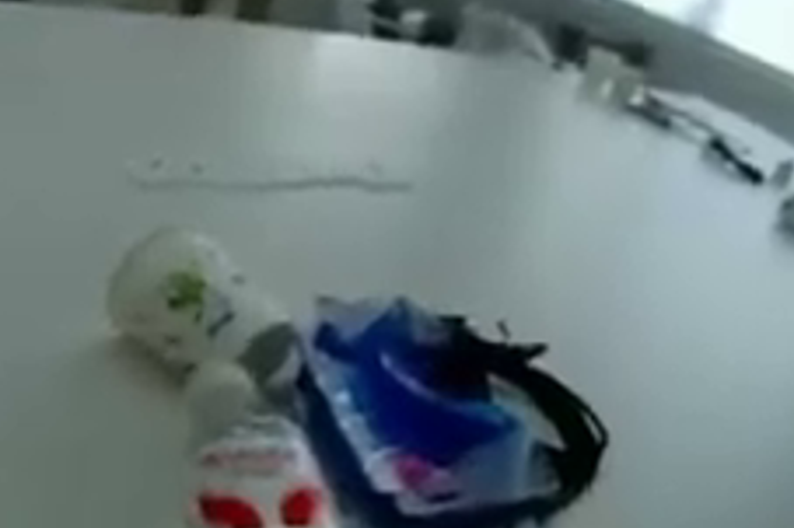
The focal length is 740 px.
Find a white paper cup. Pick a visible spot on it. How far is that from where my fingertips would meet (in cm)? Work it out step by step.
Where the fingertips would meet: pixel (367, 484), depth ≈ 12.4 cm
White paper cup: pixel (180, 295), depth ≈ 35.5 cm
Forward = object depth − fingertip depth = 35.5 − 12.4 = 23.1 cm
Right of the fingertips ≈ -9.7 cm
Down from the fingertips ≈ -0.3 cm
Straight-line distance = √(forward² + right² + down²) = √(23.1² + (-9.7)² + (-0.3)²) = 25.1 cm
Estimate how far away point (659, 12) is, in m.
2.743
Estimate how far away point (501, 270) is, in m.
0.607
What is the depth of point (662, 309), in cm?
62.4
